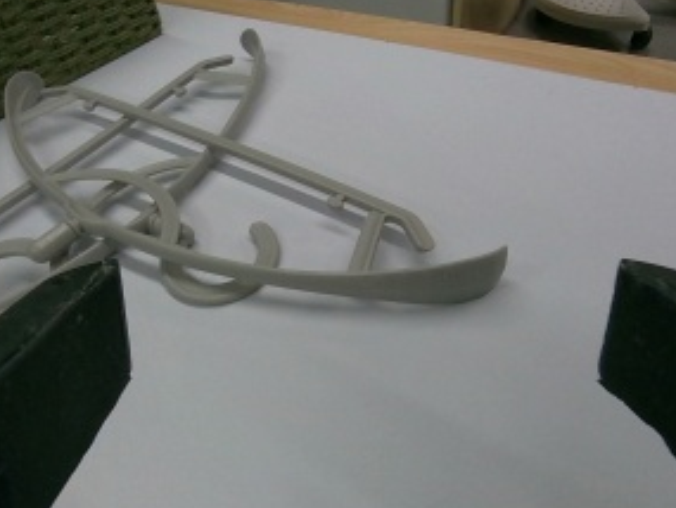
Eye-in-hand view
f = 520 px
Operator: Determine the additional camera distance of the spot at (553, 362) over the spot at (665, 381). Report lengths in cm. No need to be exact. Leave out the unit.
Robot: 14
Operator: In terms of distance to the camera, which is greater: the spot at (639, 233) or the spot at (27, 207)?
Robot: spot at (27, 207)
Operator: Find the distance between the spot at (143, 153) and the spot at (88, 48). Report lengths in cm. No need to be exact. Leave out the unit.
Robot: 18
